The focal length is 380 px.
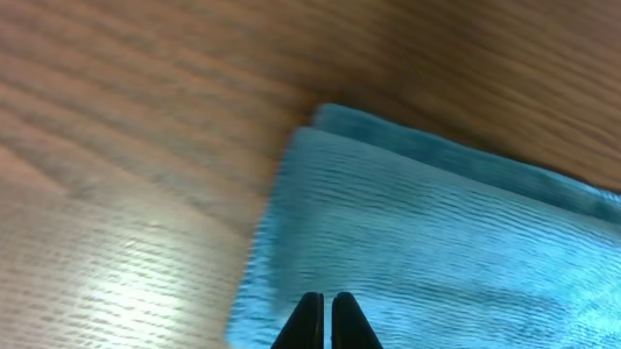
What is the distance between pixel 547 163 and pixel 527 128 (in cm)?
2.0

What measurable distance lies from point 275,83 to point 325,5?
3.9cm

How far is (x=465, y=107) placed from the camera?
0.556 ft

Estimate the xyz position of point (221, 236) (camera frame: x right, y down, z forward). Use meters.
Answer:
(-0.038, 0.027, 0.162)

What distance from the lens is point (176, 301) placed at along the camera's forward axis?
162mm

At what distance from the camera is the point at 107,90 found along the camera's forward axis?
15.2 cm

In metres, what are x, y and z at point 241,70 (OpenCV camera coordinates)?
(-0.028, -0.043, 0.157)

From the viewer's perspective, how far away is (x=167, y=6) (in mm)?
151

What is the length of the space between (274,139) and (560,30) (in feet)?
0.468

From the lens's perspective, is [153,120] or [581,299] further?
[581,299]

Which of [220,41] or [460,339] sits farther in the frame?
[460,339]

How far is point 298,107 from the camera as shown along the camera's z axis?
0.528 feet

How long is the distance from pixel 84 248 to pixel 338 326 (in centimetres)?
12.8

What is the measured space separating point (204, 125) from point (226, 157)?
0.016m

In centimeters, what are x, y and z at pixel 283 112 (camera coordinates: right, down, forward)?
(-1.1, -2.6, 16.0)

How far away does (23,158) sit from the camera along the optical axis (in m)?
0.151

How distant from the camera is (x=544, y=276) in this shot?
180mm

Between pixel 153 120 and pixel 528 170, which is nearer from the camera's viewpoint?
pixel 153 120

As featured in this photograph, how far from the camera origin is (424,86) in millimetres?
166

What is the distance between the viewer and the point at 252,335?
16.5 centimetres

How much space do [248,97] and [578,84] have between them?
0.155 m
